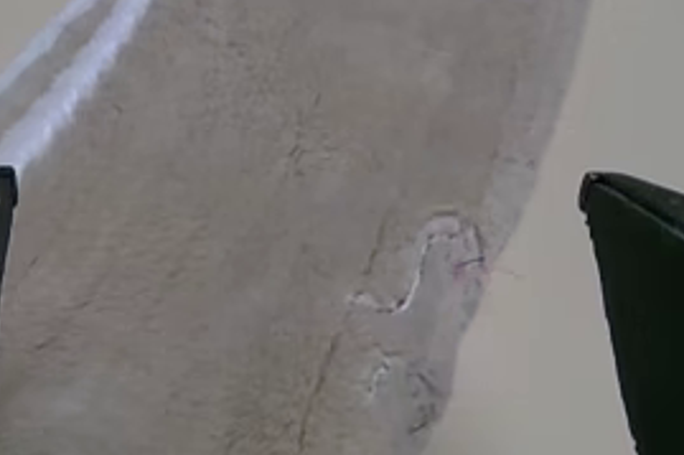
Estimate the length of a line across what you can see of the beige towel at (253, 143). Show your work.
Physical span ≈ 13.5 cm
Edge pixels: (18, 63), (509, 231)
Span in pixels = √((509 − 18)² + (231 − 63)²) = 519 px
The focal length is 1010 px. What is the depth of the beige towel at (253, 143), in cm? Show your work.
Depth = focal length × physical span ÷ span in pixels = 1010 × 13.5 ÷ 519 = 26.3 cm
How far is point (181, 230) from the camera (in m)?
0.23
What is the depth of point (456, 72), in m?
0.27
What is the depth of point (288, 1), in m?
0.29
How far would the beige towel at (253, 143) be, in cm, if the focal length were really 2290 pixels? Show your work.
Depth = focal length × physical span ÷ span in pixels = 2290 × 13.5 ÷ 519 = 59.6 cm
